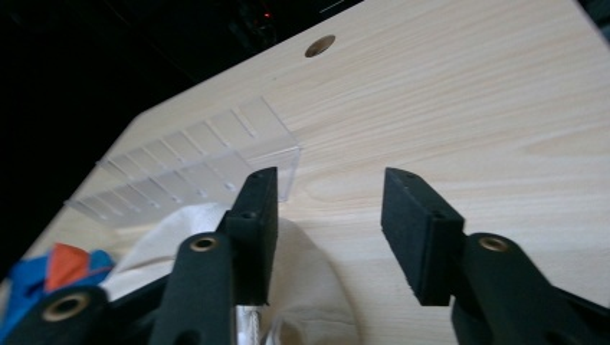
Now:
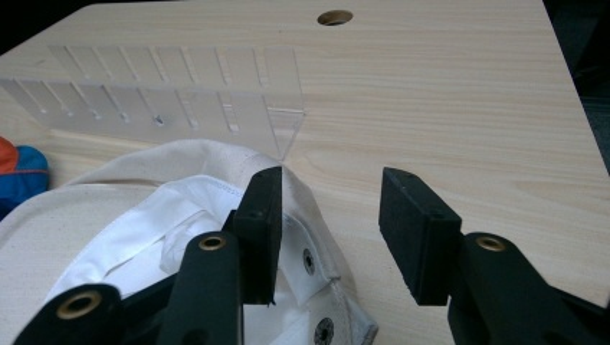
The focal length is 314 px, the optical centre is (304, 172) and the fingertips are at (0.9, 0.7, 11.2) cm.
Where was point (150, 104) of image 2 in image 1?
[164, 187]
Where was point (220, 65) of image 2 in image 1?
[215, 133]
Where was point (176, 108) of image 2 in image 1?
[183, 184]
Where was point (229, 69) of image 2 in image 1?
[223, 134]
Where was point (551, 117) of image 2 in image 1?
[557, 57]
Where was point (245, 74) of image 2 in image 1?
[237, 133]
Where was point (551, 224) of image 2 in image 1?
[579, 185]
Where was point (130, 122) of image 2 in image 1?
[160, 207]
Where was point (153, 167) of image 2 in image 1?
[159, 245]
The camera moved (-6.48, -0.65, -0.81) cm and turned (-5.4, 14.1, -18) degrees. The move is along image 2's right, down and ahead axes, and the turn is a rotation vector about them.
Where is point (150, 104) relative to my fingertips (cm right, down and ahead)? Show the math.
Same point in image 1: (164, 187)
Lens distortion: small
Without the rotation = (164, 187) rotated by (5.4, -14.1, 18) degrees = (65, 93)
Shift in x = 65 - 150 = -85 px
Pixels from centre = 65 - 304 = -239 px
Depth = (focal length * move right - pixels from centre * move ahead) / shift = (314 * (-6.48) - (-239) * (-0.81)) / (-85) = (-2034.72 - 193.59) / (-85) = -2228.31 / (-85) = 26.2 cm
Right of the camera = (x - centre x) * depth / focal length = (150 - 304) * 26.2 / 314 = -12.8 cm
Down from the camera = (y - centre y) * depth / focal length = (104 - 172) * 26.2 / 314 = -5.7 cm
From the fingertips = (right, down, depth) - fingertips = (-12.8, -5.7, 26.2) - (0.9, 0.7, 11.2) = (-13.7, -6.4, 15.0) cm
Between the fingers? no
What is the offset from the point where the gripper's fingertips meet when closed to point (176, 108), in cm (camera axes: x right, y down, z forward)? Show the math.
Same point in image 1: (183, 184)
Lens distortion: small
Without the rotation = (183, 184) rotated by (5.4, -14.1, 18) degrees = (90, 97)
Shift in x = 90 - 176 = -86 px
Pixels from centre = 90 - 304 = -214 px
Depth = (focal length * move right - pixels from centre * move ahead) / shift = (314 * (-6.48) - (-214) * (-0.81)) / (-86) = (-2034.72 - 173.34) / (-86) = -2208.06 / (-86) = 25.7 cm
Right of the camera = (x - centre x) * depth / focal length = (176 - 304) * 25.7 / 314 = -10.5 cm
Down from the camera = (y - centre y) * depth / focal length = (108 - 172) * 25.7 / 314 = -5.2 cm
From the fingertips = (right, down, depth) - fingertips = (-10.5, -5.2, 25.7) - (0.9, 0.7, 11.2) = (-11.4, -5.9, 14.5) cm
Between the fingers? no
